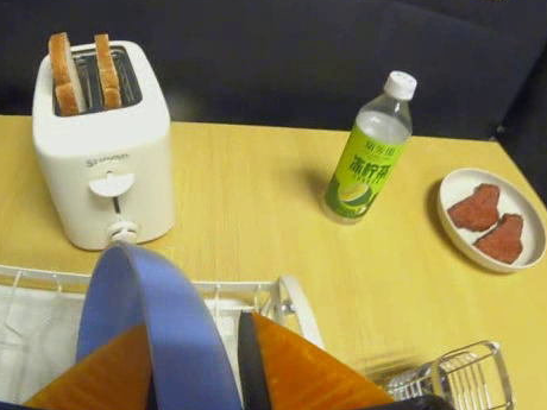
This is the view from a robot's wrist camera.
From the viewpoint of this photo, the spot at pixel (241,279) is 39 centimetres away.
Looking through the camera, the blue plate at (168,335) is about 11 centimetres away.
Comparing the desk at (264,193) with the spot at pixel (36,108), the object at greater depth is the desk at (264,193).
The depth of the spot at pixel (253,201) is 47 centimetres.
